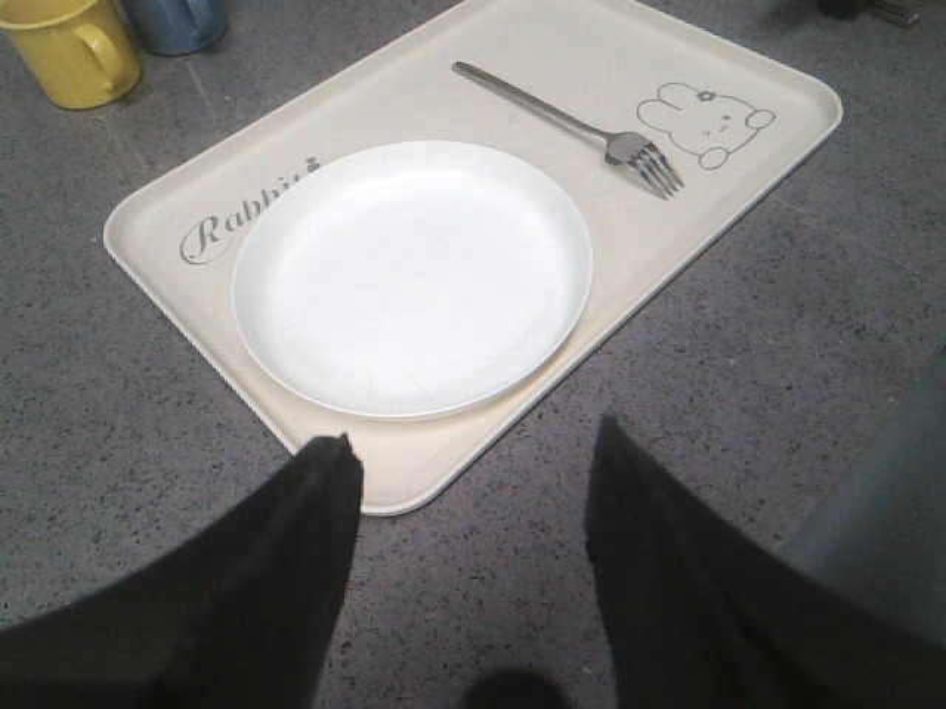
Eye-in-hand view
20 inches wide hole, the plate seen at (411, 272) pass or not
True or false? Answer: true
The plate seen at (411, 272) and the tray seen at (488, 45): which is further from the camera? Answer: The tray.
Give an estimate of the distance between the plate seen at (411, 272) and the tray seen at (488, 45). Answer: roughly 8.5 inches
